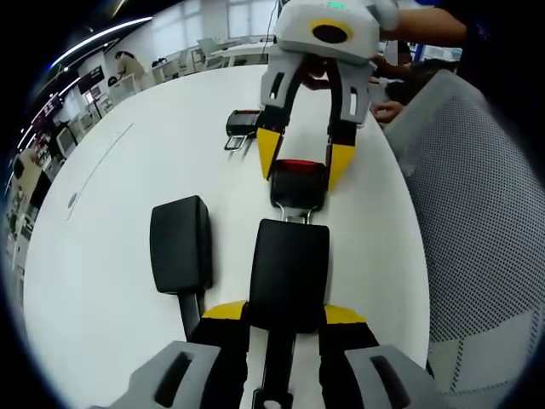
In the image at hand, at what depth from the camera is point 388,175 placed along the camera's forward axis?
0.202m

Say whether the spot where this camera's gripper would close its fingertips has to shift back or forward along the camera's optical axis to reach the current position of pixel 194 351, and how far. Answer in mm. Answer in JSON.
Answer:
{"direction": "back", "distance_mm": 63}

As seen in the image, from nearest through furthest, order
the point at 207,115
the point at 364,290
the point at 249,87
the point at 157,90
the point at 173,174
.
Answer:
the point at 364,290 < the point at 173,174 < the point at 207,115 < the point at 249,87 < the point at 157,90

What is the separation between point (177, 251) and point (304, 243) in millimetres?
96

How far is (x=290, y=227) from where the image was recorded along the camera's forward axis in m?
0.128

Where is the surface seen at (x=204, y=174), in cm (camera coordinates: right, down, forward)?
(-9.0, -5.1, 19.6)

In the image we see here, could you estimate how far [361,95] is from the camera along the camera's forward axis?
12.2 centimetres

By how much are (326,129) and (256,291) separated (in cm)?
24.3

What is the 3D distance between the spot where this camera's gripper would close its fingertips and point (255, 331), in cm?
3.7

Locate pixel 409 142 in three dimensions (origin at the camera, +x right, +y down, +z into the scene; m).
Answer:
(0.198, -0.115, 0.209)

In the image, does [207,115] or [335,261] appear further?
[207,115]

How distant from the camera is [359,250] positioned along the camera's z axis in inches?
6.02

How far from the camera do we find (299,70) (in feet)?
0.413

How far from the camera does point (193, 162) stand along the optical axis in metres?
0.207

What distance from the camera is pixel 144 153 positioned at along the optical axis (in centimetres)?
22.5

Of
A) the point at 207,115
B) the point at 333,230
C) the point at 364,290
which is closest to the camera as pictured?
the point at 364,290

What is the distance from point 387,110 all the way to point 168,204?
666 millimetres

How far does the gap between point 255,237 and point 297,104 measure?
0.270 m

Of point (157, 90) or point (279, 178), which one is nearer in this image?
point (279, 178)

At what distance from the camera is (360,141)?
23.4 cm

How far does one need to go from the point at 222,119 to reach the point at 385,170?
26.3 cm

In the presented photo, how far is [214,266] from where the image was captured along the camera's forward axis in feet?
0.471

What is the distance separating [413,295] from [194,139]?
341 millimetres

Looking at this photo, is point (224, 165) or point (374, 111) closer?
point (224, 165)

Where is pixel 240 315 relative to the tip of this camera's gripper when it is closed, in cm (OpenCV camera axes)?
(-2.5, -0.5, -3.0)

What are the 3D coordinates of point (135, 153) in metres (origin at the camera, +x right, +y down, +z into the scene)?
(-0.257, -0.112, 0.229)

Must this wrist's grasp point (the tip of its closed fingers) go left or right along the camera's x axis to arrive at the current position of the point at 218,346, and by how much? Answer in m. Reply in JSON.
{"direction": "left", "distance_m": 0.031}
